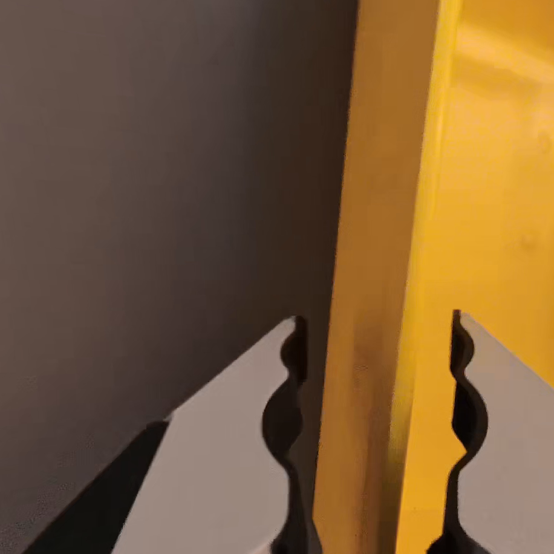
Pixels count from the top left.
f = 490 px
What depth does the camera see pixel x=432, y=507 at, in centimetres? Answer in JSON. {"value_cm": 20.4}
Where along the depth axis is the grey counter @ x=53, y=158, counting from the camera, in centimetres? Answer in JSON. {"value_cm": 18.7}
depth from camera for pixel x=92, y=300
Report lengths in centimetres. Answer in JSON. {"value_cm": 18.8}
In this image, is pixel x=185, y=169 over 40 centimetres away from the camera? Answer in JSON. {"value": false}
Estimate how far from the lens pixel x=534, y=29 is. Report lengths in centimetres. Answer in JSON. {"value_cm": 21.7}
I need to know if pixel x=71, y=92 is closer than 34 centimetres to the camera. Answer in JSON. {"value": true}
